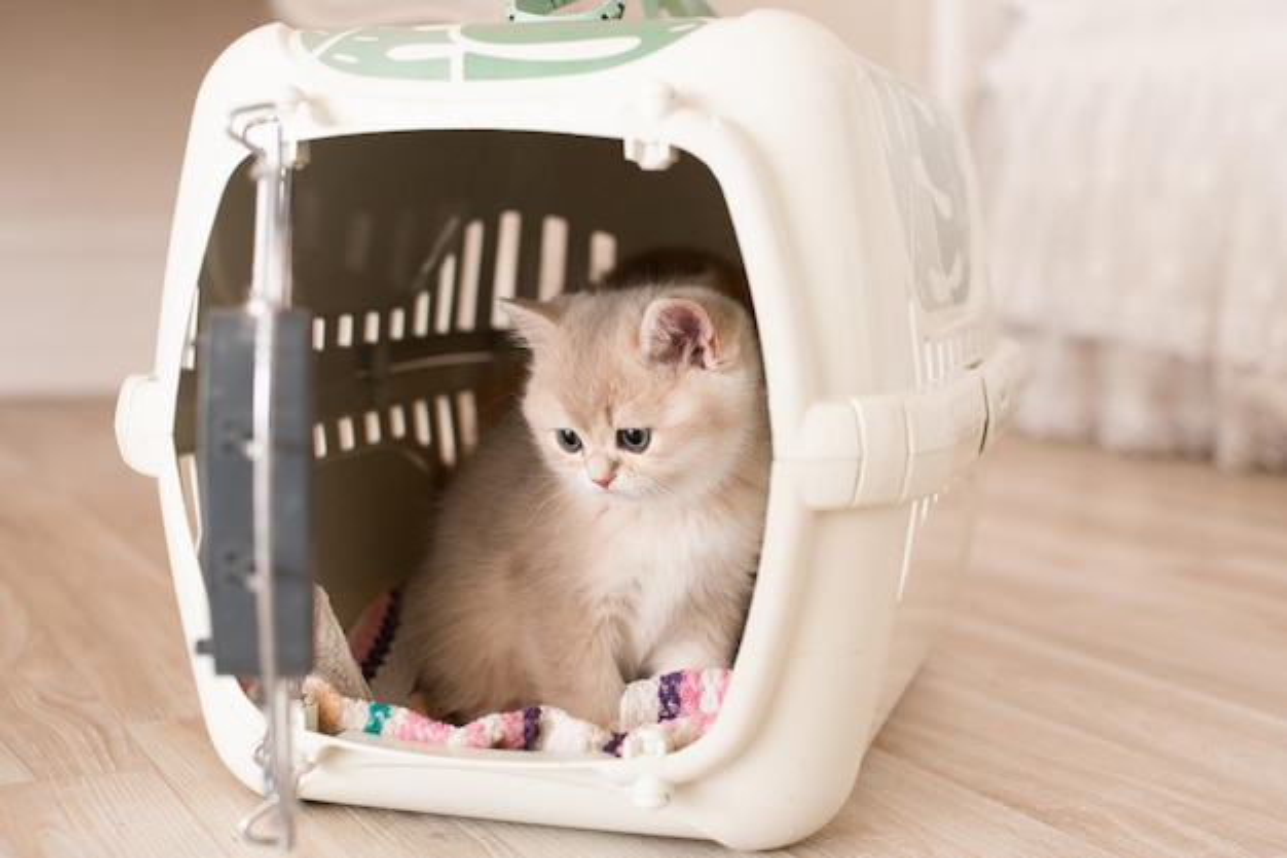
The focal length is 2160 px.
Which would the camera see as farther away: the kitten located at <601, 511> or the carrier latch? Use a full sentence.
Answer: Of the two, the kitten located at <601, 511> and the carrier latch, the farther is the kitten.
Camera distance of the surface at <177, 712>? Use a full sentence.
Answer: Measured from the camera, the surface at <177, 712> is 103.8 cm away.
Which has the larger depth value, the surface at <798, 85> or the surface at <549, 579>? Use a full sentence.
Answer: Comparing how far the surface at <798, 85> and the surface at <549, 579> are from the camera, the farther is the surface at <549, 579>.
How far would I have to move to get from the surface at <177, 712> to the surface at <432, 377> in a straight line? Reply in plain English.
Answer: Straight-line distance, the surface at <177, 712> to the surface at <432, 377>: 29.2 cm.
What's the range from the camera to the surface at <432, 377>? Use a full sentence.
Answer: In this image, the depth of the surface at <432, 377> is roughly 125.6 cm.
